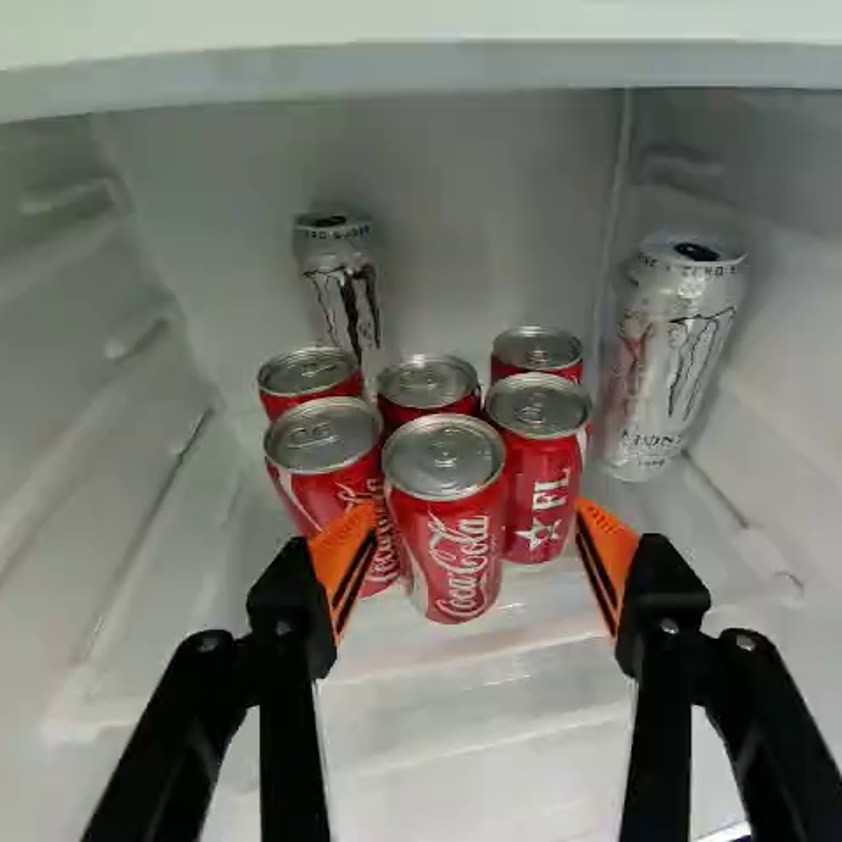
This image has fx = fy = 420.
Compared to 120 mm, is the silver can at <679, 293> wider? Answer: No.
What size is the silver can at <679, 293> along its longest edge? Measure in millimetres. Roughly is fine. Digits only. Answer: 157
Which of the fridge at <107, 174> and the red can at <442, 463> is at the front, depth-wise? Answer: red can
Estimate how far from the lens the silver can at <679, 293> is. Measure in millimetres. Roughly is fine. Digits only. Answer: 216
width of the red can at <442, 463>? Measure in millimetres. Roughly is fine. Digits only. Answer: 46
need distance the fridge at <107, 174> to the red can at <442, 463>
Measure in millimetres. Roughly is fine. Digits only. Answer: 309
